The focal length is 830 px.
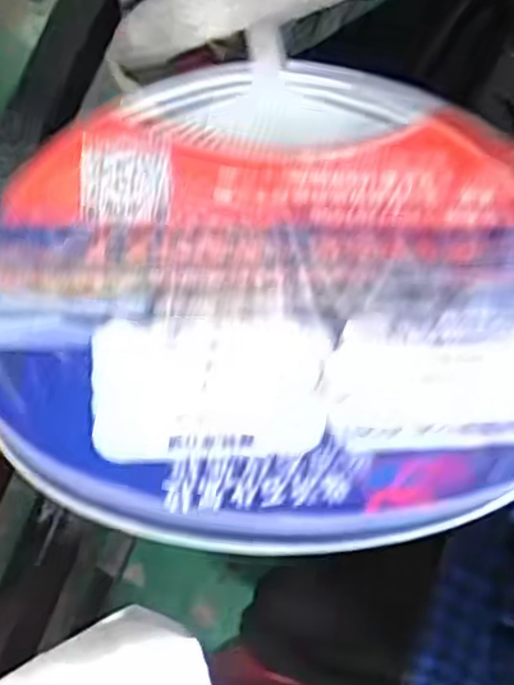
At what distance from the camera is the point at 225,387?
11.48 inches

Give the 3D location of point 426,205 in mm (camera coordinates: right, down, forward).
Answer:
(68, -55, 334)

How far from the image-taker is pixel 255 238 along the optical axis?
322 millimetres

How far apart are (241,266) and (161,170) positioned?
5.1cm

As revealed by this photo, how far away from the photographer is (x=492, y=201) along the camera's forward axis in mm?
331

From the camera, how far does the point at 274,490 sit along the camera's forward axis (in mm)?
283

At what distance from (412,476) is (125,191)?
151 millimetres

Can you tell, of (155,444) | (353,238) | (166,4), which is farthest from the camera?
(166,4)

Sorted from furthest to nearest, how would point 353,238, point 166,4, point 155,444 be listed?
point 166,4 > point 353,238 > point 155,444

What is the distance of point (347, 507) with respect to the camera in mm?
283

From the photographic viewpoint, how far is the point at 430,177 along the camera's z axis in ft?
1.108

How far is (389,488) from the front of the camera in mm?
286

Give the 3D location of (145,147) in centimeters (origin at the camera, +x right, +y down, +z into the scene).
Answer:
(-4.3, -7.6, 33.1)

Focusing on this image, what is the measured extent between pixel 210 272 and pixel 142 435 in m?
0.069

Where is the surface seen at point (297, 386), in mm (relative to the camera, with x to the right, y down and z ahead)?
(15, 16, 297)

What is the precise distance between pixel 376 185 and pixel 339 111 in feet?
0.138

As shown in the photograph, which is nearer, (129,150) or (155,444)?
(155,444)

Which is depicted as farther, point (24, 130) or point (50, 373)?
point (24, 130)

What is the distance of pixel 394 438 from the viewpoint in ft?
0.961

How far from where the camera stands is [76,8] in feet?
1.618

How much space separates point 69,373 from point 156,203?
0.244 feet

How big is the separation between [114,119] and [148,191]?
0.039 m

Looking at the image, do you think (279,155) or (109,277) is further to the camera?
(279,155)
